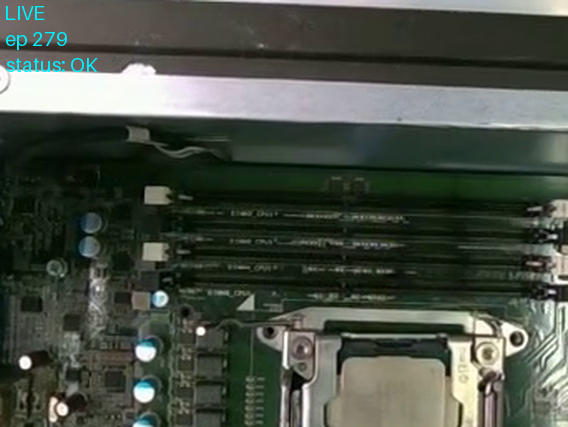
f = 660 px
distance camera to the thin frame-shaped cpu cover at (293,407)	24.4 centimetres
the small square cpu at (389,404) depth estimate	23.9 centimetres
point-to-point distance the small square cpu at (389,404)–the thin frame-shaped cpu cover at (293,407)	3.6 centimetres
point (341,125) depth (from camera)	10.6 centimetres
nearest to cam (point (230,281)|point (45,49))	Point (45,49)
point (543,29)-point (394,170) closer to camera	Point (543,29)
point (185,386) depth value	25.2 centimetres
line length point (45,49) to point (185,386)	17.2 centimetres
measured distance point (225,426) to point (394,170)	11.5 centimetres
